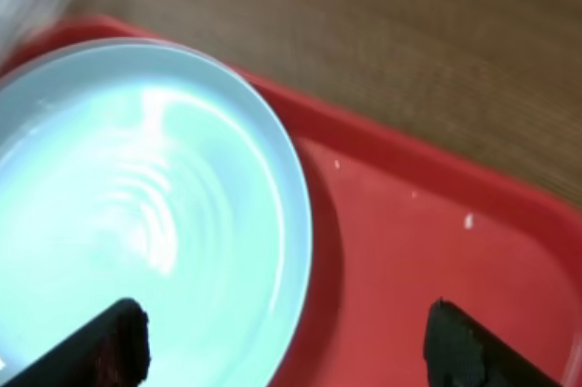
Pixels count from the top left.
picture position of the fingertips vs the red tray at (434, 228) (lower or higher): lower
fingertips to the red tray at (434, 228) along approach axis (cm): 10
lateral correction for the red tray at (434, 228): right
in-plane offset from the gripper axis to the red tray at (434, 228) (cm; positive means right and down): (6, 5)
